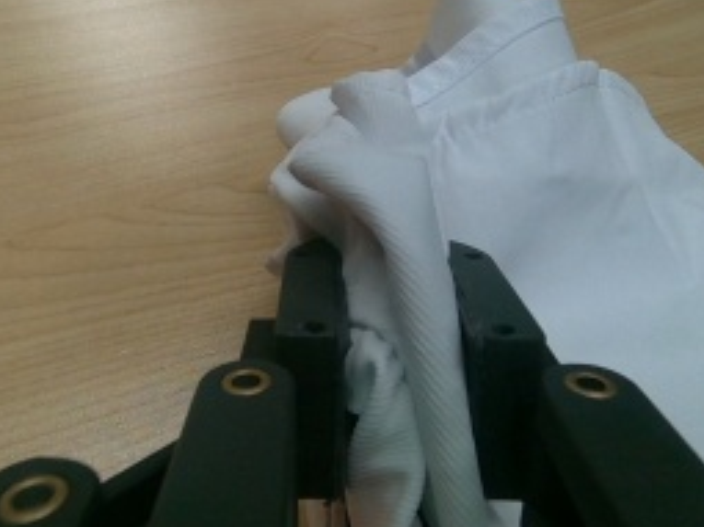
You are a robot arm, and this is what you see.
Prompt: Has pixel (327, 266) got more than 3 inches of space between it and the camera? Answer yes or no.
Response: Yes

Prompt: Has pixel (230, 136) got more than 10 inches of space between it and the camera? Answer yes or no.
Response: No

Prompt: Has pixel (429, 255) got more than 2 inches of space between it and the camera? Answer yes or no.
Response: Yes

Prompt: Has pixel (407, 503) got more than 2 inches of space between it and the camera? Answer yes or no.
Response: Yes

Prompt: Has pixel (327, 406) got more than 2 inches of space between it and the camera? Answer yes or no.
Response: Yes

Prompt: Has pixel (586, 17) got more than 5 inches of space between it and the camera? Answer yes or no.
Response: Yes

